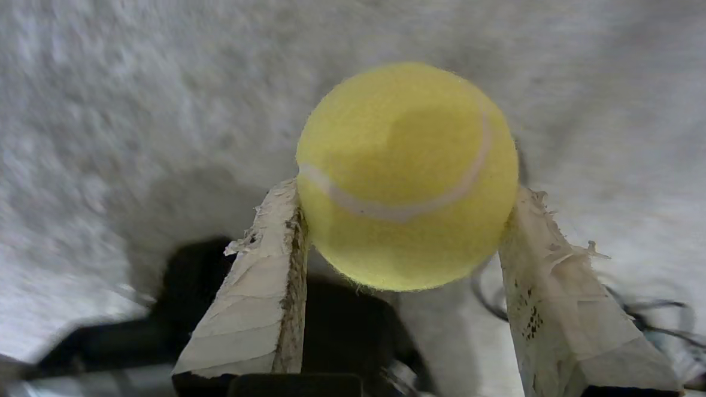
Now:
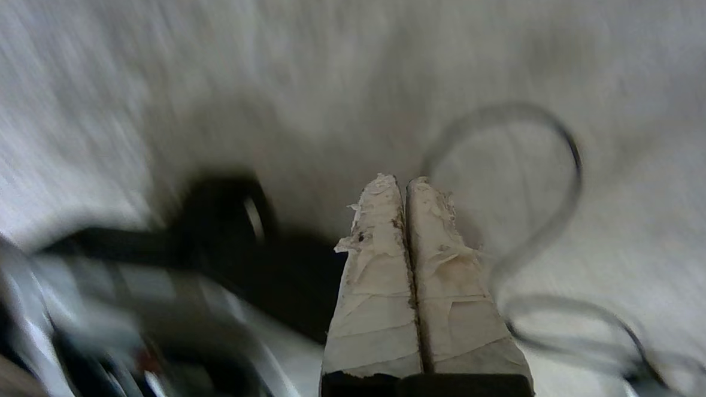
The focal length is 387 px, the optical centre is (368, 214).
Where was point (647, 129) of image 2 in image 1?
[568, 111]
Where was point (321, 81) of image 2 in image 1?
[265, 140]
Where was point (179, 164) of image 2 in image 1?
[155, 245]
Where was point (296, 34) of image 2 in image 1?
[230, 104]
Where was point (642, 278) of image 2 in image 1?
[605, 239]
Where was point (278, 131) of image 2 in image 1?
[239, 193]
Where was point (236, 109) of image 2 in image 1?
[194, 182]
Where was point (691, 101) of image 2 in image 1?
[599, 79]
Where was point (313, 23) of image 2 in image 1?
[243, 90]
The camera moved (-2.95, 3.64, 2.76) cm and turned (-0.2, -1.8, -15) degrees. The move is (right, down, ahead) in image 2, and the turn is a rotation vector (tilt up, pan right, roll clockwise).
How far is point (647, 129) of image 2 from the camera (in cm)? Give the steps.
Same point in image 1: (568, 111)
Lens distortion: small
Corrected for the turn = (568, 111) rotated by (0.2, 1.8, 15) degrees = (604, 166)
Shift in x = 604 - 647 = -43 px
Pixels from centre = 604 - 368 = 236 px
Depth = (focal length · move right - pixels from centre · move ahead) / shift = (387 · (-2.95) - 236 · 2.76) / (-43) = (-1141.65 - 651.36) / (-43) = -1793.01 / (-43) = 41.7 cm
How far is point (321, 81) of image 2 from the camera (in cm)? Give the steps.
Same point in image 1: (265, 140)
Lens distortion: small
Corrected for the turn = (265, 140) rotated by (0.2, 1.8, 15) degrees = (300, 117)
Shift in y = 117 - 81 = 36 px
Pixels from centre = 117 - 214 = -97 px
Depth = (focal length · move down - pixels from centre · move ahead) / shift = (387 · 3.64 - (-97) · 2.76) / 36 = (1408.68 - (-267.72)) / 36 = 1676.4 / 36 = 46.6 cm
